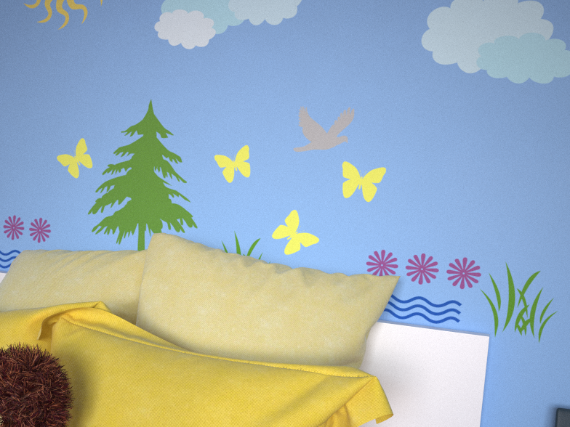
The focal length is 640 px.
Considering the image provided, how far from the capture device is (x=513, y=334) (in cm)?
149

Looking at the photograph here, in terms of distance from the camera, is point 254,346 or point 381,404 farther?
point 254,346

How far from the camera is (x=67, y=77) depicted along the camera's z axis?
6.26ft

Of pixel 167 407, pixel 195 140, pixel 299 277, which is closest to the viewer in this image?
pixel 167 407

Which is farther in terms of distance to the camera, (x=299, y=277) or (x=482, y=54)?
(x=482, y=54)

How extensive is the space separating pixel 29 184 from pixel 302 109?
0.87m

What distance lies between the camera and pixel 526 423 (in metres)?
1.47

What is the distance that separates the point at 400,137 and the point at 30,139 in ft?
3.61

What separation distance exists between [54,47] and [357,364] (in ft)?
4.25

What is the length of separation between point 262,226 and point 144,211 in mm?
356

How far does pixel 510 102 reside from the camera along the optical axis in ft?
5.02

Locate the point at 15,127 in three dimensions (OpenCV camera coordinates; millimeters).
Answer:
(-817, -261, 1953)

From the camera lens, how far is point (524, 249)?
150 centimetres

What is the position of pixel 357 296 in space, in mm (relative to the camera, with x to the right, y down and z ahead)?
(157, 181, 1398)

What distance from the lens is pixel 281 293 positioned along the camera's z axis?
1363mm

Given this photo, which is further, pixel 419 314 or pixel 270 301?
pixel 419 314

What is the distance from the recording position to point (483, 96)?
155 centimetres

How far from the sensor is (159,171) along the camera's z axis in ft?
5.89

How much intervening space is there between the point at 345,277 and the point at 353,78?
0.53m

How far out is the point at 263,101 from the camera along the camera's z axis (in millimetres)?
1715

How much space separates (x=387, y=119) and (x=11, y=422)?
1099 millimetres

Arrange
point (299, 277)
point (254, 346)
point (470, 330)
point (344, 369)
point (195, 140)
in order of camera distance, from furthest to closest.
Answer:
point (195, 140)
point (470, 330)
point (299, 277)
point (254, 346)
point (344, 369)

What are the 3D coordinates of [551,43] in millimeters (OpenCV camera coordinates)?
(603, -384, 1513)
